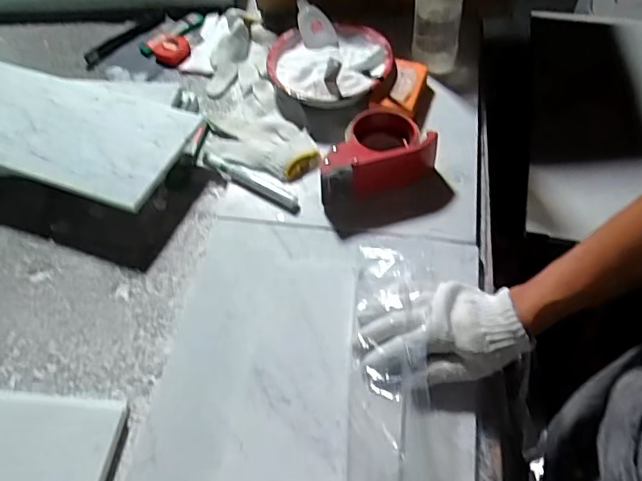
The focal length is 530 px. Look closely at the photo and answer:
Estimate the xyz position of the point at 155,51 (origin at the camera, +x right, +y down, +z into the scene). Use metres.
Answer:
(-0.262, -0.303, 0.846)

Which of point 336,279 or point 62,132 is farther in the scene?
point 62,132

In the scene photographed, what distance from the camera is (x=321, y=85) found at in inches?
27.61

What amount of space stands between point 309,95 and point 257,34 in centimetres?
19.5

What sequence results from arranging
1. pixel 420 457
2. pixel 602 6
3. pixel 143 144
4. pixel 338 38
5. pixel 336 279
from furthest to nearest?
1. pixel 602 6
2. pixel 338 38
3. pixel 143 144
4. pixel 336 279
5. pixel 420 457

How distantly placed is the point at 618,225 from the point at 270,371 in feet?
1.128

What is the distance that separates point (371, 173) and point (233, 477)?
33.9cm

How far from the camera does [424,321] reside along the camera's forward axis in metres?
0.510

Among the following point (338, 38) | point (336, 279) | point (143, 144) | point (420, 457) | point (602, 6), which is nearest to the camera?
point (420, 457)

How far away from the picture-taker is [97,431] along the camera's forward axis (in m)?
0.522

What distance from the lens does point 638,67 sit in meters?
0.995

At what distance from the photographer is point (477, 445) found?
491mm

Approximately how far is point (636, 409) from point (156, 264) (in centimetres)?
49.7

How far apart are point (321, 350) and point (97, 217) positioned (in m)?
0.341

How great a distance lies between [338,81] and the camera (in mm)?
713

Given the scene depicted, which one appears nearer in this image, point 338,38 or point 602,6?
point 338,38

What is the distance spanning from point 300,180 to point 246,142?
100 mm

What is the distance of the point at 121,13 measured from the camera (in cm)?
95.0

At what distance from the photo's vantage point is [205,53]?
0.841m

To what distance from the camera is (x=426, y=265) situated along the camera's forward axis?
1.917 feet

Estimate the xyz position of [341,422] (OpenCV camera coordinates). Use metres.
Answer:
(0.020, 0.165, 0.502)

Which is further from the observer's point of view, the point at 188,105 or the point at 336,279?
the point at 188,105

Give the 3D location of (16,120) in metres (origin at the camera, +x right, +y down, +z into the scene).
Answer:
(-0.390, -0.156, 0.699)
